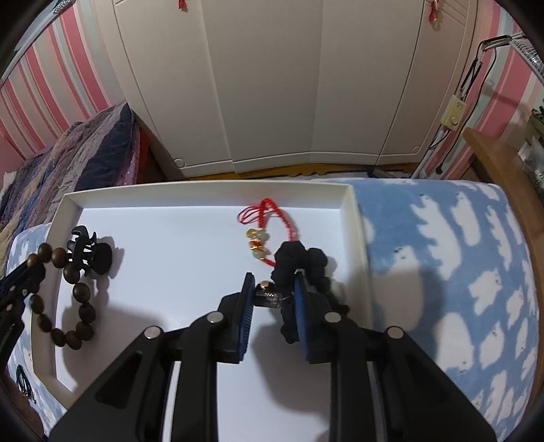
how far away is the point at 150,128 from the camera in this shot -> 30.5 inches
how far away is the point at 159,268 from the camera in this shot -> 6.4 inches
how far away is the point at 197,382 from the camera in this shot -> 1.7 inches
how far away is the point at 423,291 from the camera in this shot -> 5.7 inches
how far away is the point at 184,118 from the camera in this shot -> 30.4 inches
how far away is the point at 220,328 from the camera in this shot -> 2.8 inches
